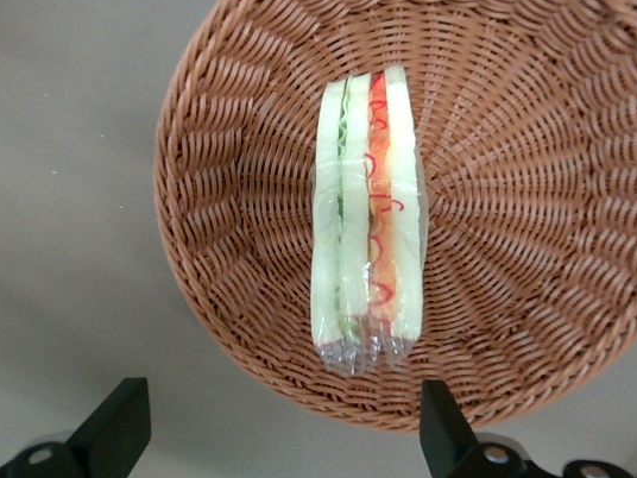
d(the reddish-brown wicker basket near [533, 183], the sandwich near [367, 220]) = 12.7 centimeters.
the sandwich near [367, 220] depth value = 21.2 centimeters.
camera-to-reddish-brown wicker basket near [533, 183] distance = 27.6 centimeters.
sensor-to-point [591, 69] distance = 24.4 centimeters.
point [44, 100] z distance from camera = 31.5 centimeters.
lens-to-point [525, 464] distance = 10.3 centimeters.
